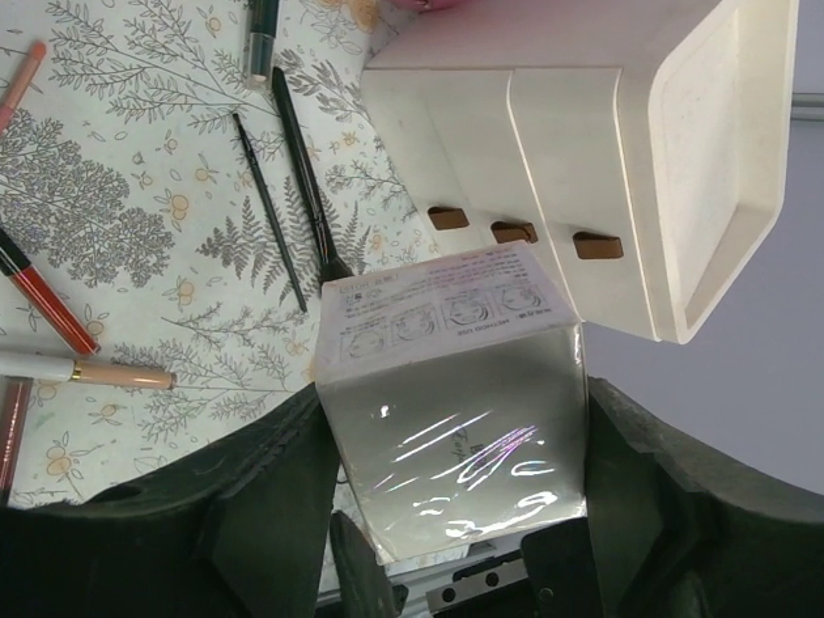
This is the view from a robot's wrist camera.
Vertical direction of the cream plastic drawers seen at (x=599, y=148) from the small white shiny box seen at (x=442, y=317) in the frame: up
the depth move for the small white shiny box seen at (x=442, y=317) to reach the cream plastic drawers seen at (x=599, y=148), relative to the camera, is farther
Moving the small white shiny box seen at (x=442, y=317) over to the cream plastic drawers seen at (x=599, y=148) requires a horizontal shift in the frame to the right.
